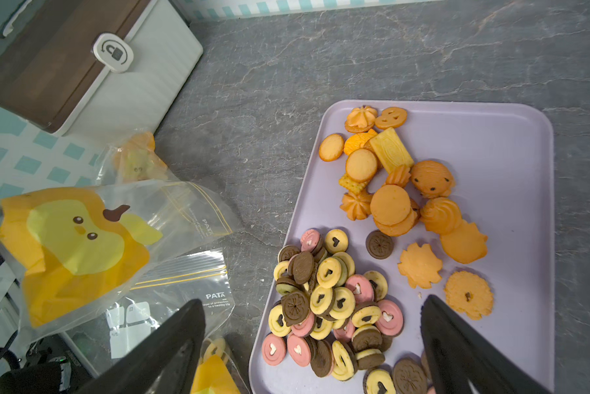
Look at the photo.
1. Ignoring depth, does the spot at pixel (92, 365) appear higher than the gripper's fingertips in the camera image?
No.
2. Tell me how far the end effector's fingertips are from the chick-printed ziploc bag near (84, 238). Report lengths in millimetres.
228mm from the fingertips.
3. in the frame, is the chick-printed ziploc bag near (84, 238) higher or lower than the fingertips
In the frame, the chick-printed ziploc bag near (84, 238) appears higher than the fingertips.
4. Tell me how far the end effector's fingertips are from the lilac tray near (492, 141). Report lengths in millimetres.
299mm from the fingertips.
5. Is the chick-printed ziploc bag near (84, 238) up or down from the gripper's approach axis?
Move the gripper down.
